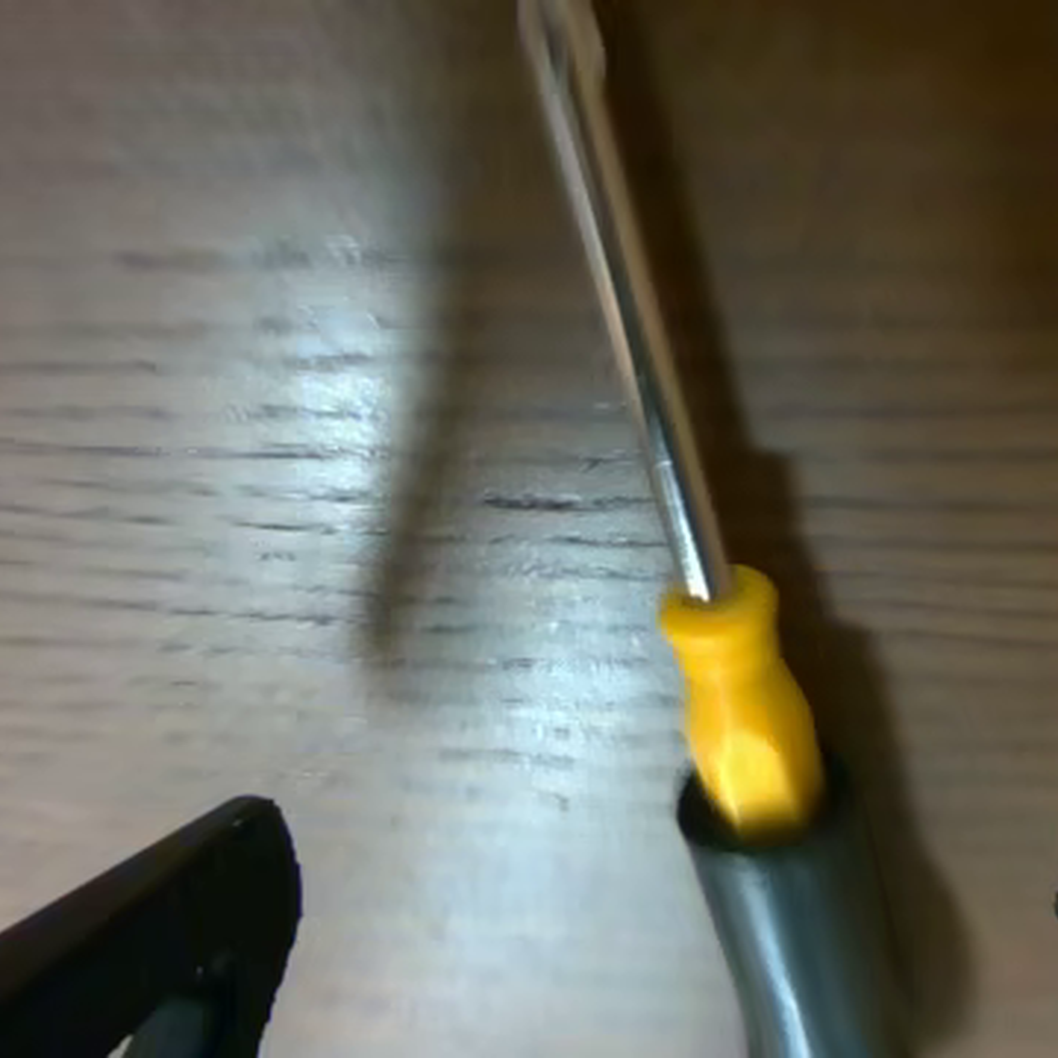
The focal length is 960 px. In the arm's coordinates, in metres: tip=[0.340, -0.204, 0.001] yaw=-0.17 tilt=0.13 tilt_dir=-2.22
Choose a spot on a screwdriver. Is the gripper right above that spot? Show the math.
Screwdriver: at (774, 833)
Going straight down, the gripper lands at: (670, 773)
Error right in the picture ≈ 0.011 m
Error up in the picture ≈ 0.007 m, after correcting for the viewing angle (in raw pixels, the point is below the landing spot)
Picture right, in the arm's axes = (cos(yaw), sin(yaw)) = (cos(-0.17), sin(-0.17)) = (0.986, -0.169)
Picture up, in the arm's axes = (-sin(yaw), cos(yaw)) = (0.169, 0.986)
Move = error right * picture right + error up * picture up = 0.011 * (0.986, -0.169) + 0.007 * (0.169, 0.986) = (0.012, 0.005) m
New position = tip + move = (0.340, -0.204) + (0.012, 0.005) = (0.352, -0.199) m
Length of the move = sqrt(0.012^2 + 0.005^2) = 0.013 m
Lined up (within 0.02 m)? 0.013 < 0.02, so yes
